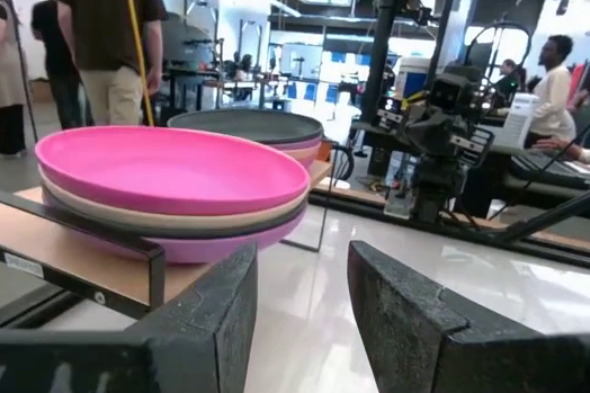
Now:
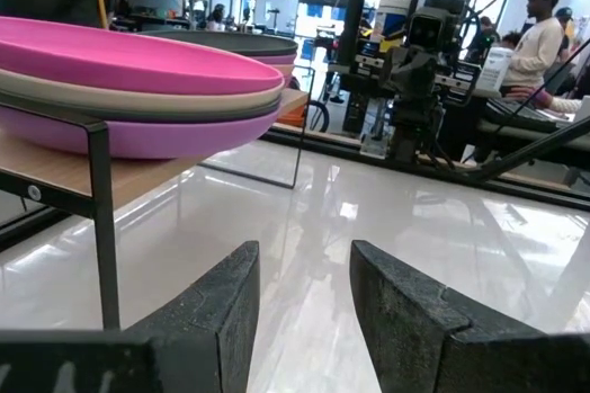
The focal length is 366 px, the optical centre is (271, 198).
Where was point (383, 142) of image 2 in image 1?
[406, 200]
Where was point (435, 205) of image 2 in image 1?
[461, 269]
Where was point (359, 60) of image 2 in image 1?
[381, 114]
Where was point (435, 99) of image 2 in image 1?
[456, 163]
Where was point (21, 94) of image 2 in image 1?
[94, 217]
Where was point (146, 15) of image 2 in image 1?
[180, 67]
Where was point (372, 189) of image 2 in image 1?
[396, 251]
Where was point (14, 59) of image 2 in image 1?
[91, 191]
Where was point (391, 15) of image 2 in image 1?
[412, 74]
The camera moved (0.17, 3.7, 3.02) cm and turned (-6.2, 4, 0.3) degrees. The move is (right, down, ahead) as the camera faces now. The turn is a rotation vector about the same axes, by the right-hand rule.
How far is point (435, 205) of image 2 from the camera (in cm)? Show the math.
In image 1: (461, 269)
Lens distortion: small
With the camera's turn undone = (461, 269) rotated by (6.2, -4, -0.3) degrees = (427, 226)
Shift in y = 226 − 205 = 21 px
Pixels from centre = 226 − 198 = 28 px
Depth = (focal length × move down − pixels from centre × move ahead) / shift = (366 × 3.7 − 28 × 3.02) / 21 = (1354.2 − 84.56) / 21 = 1269.64 / 21 = 60.5 cm
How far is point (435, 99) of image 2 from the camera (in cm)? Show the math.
In image 1: (456, 163)
Lens distortion: small
With the camera's turn undone = (456, 163) rotated by (6.2, -4, -0.3) degrees = (427, 123)
Shift in y = 123 − 99 = 24 px
Pixels from centre = 123 − 198 = -75 px
Depth = (focal length × move down − pixels from centre × move ahead) / shift = (366 × 3.7 − (-75) × 3.02) / 24 = (1354.2 − (-226.5)) / 24 = 1580.7 / 24 = 65.9 cm
